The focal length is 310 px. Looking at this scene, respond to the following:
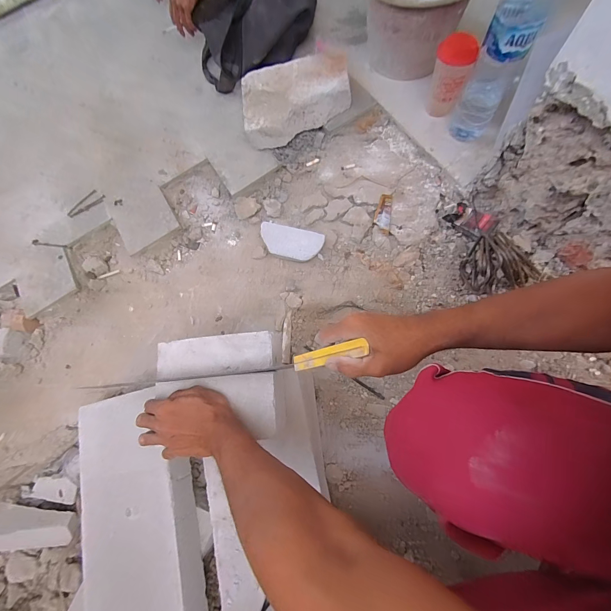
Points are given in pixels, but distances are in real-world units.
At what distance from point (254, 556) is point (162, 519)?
441mm

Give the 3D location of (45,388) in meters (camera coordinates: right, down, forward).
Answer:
(-0.637, 0.203, 0.752)

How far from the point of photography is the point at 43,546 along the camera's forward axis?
0.712m

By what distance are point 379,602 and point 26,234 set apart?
1.090 meters

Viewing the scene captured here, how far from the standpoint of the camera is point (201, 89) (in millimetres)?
878

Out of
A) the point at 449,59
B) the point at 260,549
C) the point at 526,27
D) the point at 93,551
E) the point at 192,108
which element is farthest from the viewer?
the point at 192,108

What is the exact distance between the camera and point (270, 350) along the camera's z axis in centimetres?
47.6

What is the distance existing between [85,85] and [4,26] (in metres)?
0.483

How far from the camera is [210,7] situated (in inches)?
34.06

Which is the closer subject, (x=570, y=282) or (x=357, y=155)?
(x=570, y=282)

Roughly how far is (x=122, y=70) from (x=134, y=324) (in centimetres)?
80.6

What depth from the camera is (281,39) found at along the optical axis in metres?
0.801

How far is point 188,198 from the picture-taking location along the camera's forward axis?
82.9 centimetres

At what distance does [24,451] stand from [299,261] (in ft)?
2.619

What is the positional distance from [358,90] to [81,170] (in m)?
0.789

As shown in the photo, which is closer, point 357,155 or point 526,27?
point 526,27

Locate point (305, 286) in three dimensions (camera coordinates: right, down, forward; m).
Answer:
(0.000, -0.046, 0.720)

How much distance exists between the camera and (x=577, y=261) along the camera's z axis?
1.891 feet

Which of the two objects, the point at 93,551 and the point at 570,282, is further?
the point at 93,551

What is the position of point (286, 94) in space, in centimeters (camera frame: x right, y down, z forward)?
(-4.5, -50.9, 74.2)

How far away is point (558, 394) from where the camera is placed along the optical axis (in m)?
0.269

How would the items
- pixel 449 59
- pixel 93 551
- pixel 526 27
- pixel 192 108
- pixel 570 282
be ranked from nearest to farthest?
pixel 570 282 → pixel 526 27 → pixel 93 551 → pixel 449 59 → pixel 192 108

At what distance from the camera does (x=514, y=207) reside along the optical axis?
629 millimetres
